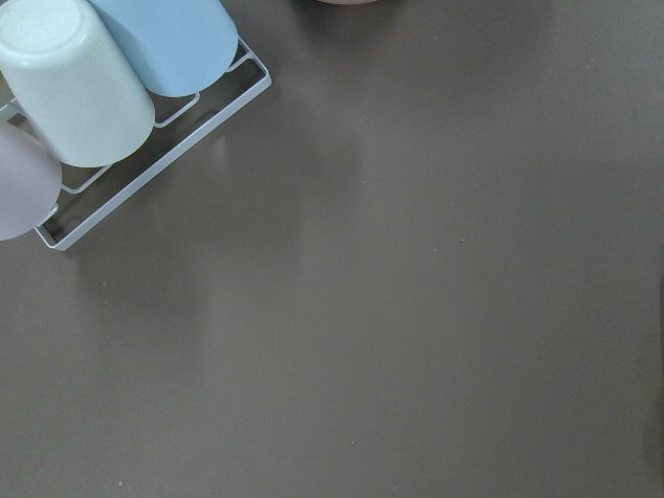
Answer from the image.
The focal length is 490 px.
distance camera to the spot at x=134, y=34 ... 0.279 meters.
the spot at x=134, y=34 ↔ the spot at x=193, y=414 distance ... 0.266 meters.
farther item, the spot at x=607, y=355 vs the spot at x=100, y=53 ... The spot at x=607, y=355.
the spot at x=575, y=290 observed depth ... 0.365 meters.
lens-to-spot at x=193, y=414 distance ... 0.370 meters.
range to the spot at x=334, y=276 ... 0.380 meters.
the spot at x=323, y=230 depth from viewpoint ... 0.386 meters.
